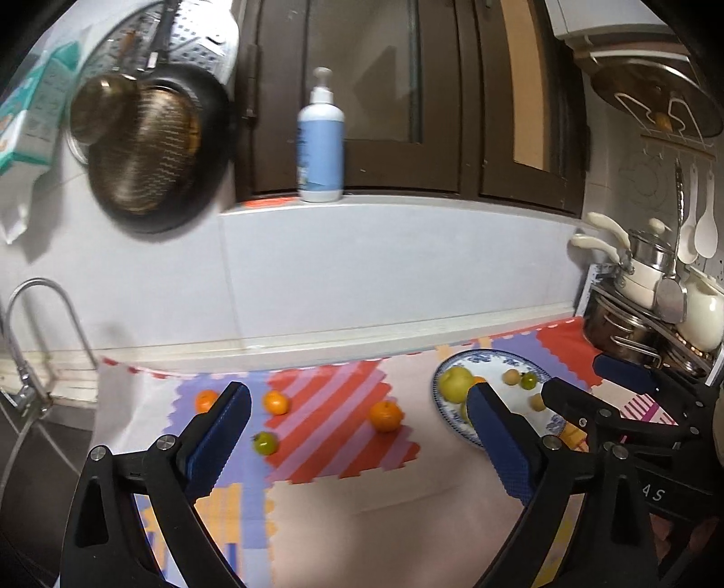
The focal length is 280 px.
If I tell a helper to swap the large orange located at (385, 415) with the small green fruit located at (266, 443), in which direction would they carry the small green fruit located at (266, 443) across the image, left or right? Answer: Right
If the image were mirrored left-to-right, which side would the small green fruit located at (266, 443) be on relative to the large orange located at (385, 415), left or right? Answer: Right
